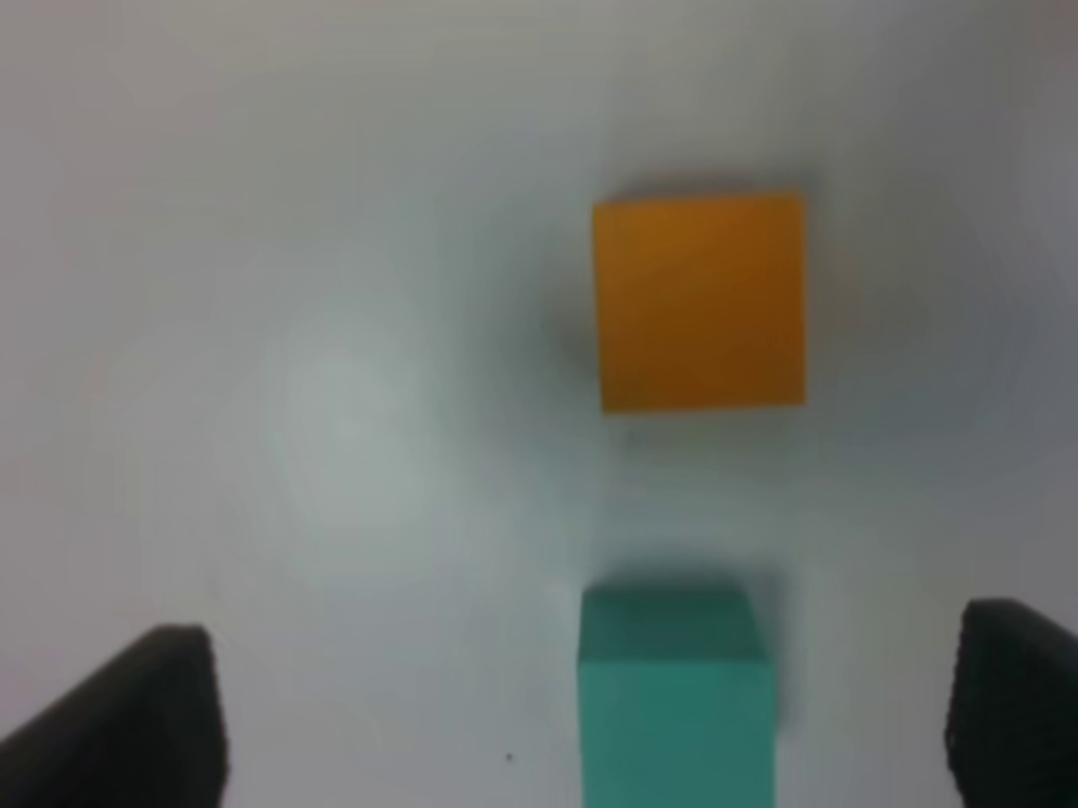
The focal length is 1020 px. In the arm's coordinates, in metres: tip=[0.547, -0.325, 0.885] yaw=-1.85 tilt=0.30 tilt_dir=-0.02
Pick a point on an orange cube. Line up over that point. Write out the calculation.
Orange cube: at (699, 302)
Going straight down, the gripper lands at: (576, 477)
Offset right in the image ≈ 0.024 m
Offset up in the image ≈ 0.042 m
Image right, in the arm's axes = (cos(yaw), sin(yaw)) = (cos(-1.85), sin(-1.85)) = (-0.276, -0.961)
Image up, in the arm's axes = (-sin(yaw), cos(yaw)) = (0.961, -0.276)
Move = offset right × image right + offset up × image up = 0.024 × (-0.276, -0.961) + 0.042 × (0.961, -0.276) = (0.034, -0.035) m
Goal = tip + move = (0.547, -0.325) + (0.034, -0.035) = (0.581, -0.360) m
Distance to move = √(0.034² + (-0.035)²) = 0.049 m
Lined up before moving (within 0.02 m)? 0.049 ≥ 0.02, so no
